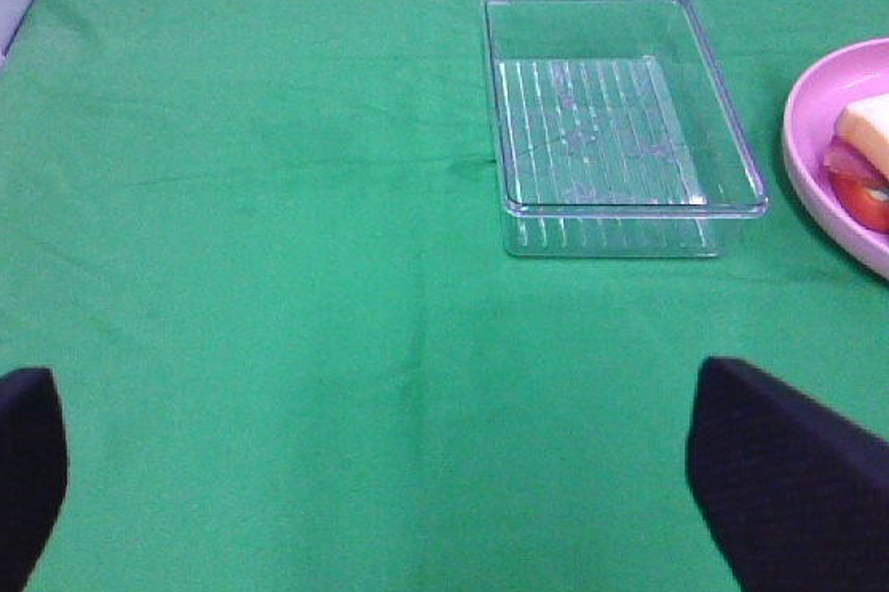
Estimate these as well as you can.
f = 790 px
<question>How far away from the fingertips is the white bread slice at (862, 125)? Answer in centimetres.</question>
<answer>42.8 centimeters.</answer>
